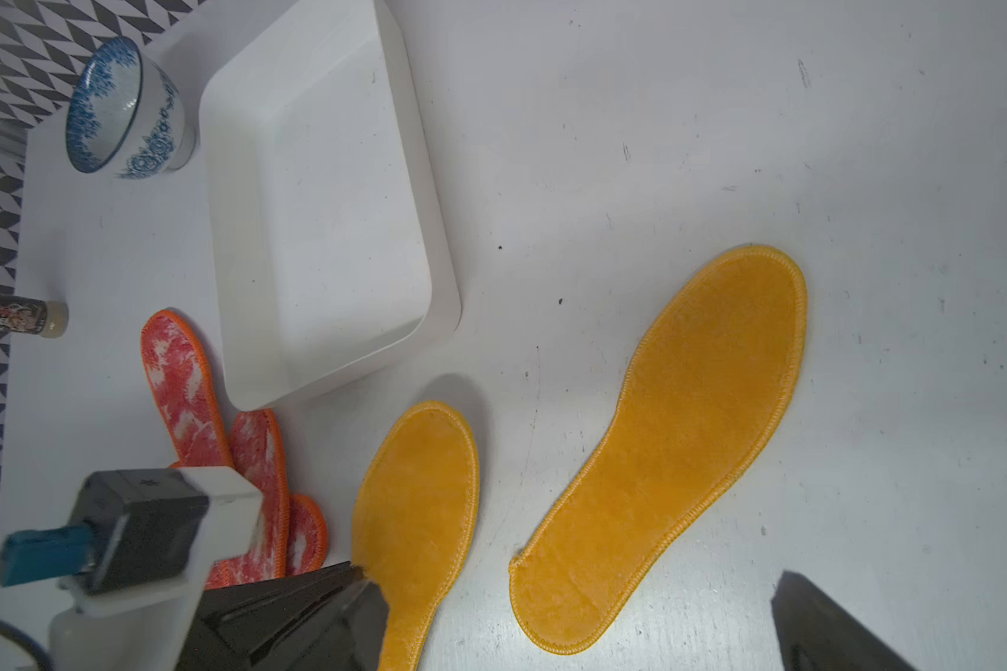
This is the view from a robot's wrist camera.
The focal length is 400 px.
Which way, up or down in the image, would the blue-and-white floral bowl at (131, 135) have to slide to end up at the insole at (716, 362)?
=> Down.
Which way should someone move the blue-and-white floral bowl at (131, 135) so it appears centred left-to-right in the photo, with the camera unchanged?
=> Right.
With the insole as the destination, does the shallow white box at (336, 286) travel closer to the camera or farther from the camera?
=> Closer.
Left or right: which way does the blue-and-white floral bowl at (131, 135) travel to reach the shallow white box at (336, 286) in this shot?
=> Right.
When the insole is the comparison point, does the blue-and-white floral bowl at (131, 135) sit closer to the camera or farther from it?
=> Farther.
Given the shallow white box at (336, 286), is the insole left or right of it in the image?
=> Right.
